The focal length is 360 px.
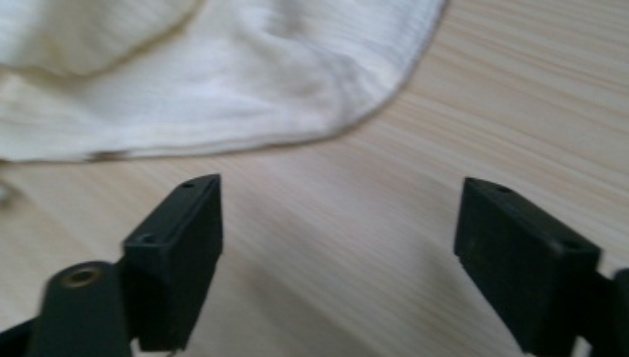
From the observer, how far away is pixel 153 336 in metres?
0.066

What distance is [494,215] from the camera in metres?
0.080

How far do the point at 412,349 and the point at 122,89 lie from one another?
0.491 ft

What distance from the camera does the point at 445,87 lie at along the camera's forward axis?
5.89 inches

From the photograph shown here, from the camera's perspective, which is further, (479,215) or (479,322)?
(479,322)

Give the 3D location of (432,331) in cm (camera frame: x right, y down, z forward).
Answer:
(3.4, 4.4, 10.6)

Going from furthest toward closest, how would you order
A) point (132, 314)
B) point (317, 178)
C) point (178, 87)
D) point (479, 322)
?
point (178, 87), point (317, 178), point (479, 322), point (132, 314)

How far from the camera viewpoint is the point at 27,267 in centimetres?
11.7

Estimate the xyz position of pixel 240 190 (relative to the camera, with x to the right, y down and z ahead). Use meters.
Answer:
(-0.027, 0.004, 0.129)

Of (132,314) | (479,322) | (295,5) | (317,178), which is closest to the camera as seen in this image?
(132,314)

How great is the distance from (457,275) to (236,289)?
68 millimetres

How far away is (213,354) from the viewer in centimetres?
10.3

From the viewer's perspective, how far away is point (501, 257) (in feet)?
0.261

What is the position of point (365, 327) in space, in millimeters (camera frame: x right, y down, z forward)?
(15, 43, 106)

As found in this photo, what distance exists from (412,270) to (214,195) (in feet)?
0.214

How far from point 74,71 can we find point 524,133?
0.630ft

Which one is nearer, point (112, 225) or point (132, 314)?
point (132, 314)

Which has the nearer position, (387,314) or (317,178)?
(387,314)

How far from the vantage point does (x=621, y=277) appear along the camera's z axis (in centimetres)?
6.3

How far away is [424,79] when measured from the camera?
0.499ft

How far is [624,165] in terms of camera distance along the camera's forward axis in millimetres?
130

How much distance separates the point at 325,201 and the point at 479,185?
0.172 ft

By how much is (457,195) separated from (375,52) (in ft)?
0.241
